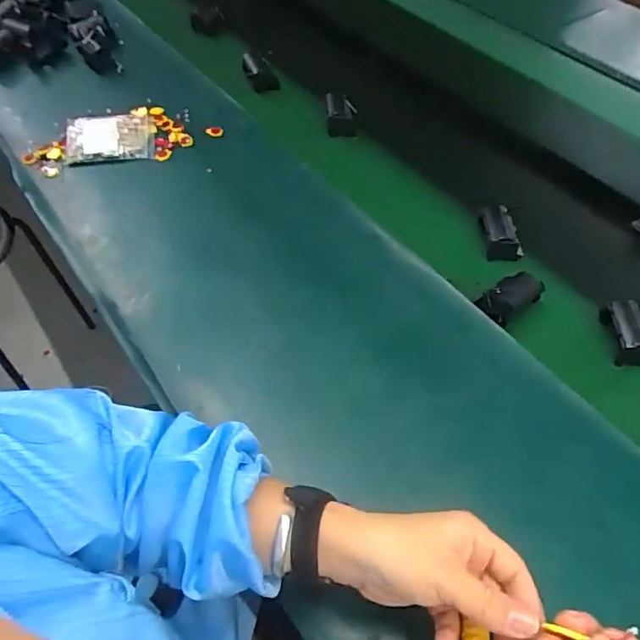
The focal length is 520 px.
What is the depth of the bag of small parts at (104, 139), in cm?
80.7
